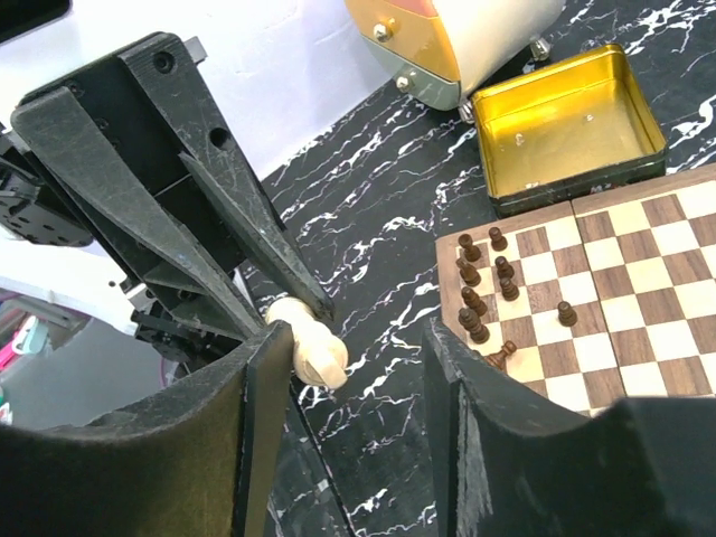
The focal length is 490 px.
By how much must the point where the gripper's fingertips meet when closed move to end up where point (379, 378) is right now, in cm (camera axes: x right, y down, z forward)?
(2.4, 9.5, 35.4)

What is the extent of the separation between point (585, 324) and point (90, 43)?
39.3 cm

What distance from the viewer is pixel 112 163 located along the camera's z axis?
17.3cm

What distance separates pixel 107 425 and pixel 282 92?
29.75 inches

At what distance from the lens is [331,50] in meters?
0.75

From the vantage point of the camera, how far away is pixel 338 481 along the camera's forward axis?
469mm

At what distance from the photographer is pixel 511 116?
0.59m

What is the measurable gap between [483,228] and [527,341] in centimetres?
13.6

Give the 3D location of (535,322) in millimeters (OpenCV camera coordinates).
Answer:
(160, 49, 430)

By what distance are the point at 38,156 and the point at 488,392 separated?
0.549 feet

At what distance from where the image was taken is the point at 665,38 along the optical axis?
0.55 meters

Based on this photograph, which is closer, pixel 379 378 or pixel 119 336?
pixel 379 378

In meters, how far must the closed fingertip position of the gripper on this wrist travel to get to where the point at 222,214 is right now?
0.08

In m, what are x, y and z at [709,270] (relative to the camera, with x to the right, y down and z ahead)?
(0.289, 0.001, 0.382)

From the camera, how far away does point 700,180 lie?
42.3cm

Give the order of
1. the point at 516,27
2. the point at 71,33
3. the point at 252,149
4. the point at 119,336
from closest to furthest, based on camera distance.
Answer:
the point at 71,33
the point at 516,27
the point at 119,336
the point at 252,149

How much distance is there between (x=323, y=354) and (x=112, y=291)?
401mm

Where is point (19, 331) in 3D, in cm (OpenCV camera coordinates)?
(-58.2, 10.9, 85.4)

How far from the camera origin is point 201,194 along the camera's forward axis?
0.19 meters

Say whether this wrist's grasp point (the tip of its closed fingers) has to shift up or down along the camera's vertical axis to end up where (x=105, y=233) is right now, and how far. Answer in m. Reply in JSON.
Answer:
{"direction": "up", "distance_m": 0.033}

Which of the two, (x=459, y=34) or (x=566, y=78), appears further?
(x=566, y=78)

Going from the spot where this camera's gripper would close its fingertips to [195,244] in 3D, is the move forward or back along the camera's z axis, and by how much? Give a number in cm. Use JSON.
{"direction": "forward", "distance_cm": 2.5}

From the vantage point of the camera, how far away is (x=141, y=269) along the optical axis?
0.680 ft

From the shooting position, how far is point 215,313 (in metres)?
0.20

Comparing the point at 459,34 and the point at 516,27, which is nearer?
the point at 459,34

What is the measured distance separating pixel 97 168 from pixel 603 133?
51.5 centimetres

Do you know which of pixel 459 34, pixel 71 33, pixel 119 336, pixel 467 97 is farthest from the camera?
pixel 119 336
